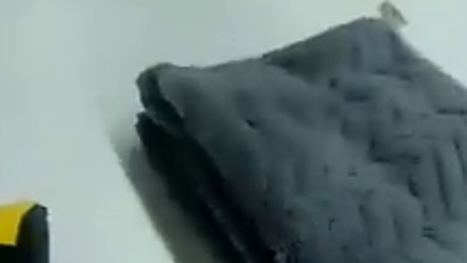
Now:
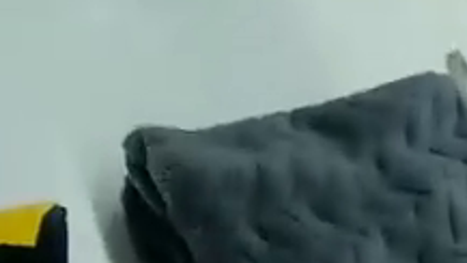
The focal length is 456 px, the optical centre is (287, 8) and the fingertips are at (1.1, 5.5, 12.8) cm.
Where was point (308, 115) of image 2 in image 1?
[276, 56]
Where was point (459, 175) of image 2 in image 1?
[397, 87]
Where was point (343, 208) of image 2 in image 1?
[310, 113]
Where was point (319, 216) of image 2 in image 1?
[294, 119]
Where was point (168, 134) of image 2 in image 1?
[173, 70]
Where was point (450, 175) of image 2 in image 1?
[390, 87]
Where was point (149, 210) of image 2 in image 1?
[163, 130]
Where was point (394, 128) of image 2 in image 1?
[342, 60]
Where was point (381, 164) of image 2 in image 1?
[334, 84]
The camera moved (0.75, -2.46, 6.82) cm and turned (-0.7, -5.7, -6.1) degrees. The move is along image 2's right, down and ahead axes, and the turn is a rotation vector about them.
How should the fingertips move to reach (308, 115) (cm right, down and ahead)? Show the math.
In image 1: (276, 56)
Lens distortion: small
With the camera's turn undone = (276, 56) rotated by (0.7, 5.7, 6.1) degrees = (317, 51)
Parallax in y = 51 - 115 = -64 px
Pixels from centre = 51 - 8 = 43 px
Depth = (focal length * move down - pixels from centre * move ahead) / parallax = (456 * (-2.46) - 43 * 6.82) / (-64) = (-1121.76 - 293.26) / (-64) = -1415.02 / (-64) = 22.1 cm
Right of the camera = (x - centre x) * depth / focal length = (308 - 287) * 22.1 / 456 = 1.0 cm
Down from the camera = (y - centre y) * depth / focal length = (115 - 8) * 22.1 / 456 = 5.2 cm
Offset = (right, down, depth) - fingertips = (1.0, 5.2, 22.1) - (1.1, 5.5, 12.8) = (-0.1, -0.3, 9.3) cm
Would the fingertips close on that exact spot? no
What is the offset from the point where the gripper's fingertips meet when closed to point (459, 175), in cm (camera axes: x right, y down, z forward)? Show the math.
In image 1: (397, 87)
Lens distortion: too large to triangulate
Depth by eye: about 19.1 cm
Right of the camera: about 8.0 cm
Down from the camera: about 7.7 cm
Offset = (right, down, depth) - fingertips = (8.0, 7.7, 19.1) - (1.1, 5.5, 12.8) = (6.9, 2.2, 6.3) cm
Would the fingertips close on that exact spot? no
